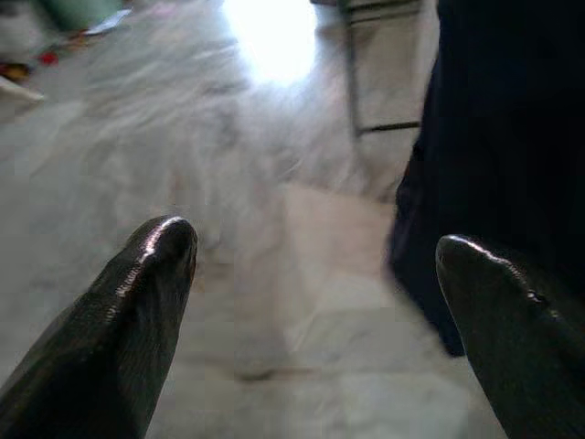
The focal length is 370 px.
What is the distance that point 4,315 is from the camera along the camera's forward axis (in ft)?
2.952

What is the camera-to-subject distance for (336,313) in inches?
31.80

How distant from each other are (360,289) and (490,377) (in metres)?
0.767

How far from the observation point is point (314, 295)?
83.1 centimetres

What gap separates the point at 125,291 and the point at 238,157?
109.5 centimetres

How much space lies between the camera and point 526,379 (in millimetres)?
67

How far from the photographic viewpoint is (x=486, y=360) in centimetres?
7.8

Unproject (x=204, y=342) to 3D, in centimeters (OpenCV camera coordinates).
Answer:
(-20.2, 27.2, 81.3)

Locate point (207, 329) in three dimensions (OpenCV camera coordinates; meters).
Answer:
(-0.199, 0.247, 0.824)

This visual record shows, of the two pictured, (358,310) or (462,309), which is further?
(358,310)

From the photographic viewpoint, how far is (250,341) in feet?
2.628

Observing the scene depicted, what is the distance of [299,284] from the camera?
2.784 ft

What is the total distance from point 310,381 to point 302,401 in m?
0.039

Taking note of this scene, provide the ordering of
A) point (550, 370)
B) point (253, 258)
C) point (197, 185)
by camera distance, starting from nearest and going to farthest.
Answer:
1. point (550, 370)
2. point (253, 258)
3. point (197, 185)

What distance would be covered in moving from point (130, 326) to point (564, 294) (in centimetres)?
7.6

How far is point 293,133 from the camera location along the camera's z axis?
1.164 meters

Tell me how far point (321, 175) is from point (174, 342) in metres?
0.968

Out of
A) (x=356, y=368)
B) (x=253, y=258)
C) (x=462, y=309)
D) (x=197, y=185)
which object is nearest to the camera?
(x=462, y=309)

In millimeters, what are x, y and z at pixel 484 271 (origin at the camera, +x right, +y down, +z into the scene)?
(41, 11, 80)

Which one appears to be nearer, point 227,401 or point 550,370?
point 550,370

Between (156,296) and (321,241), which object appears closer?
(156,296)

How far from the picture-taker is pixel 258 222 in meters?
0.961
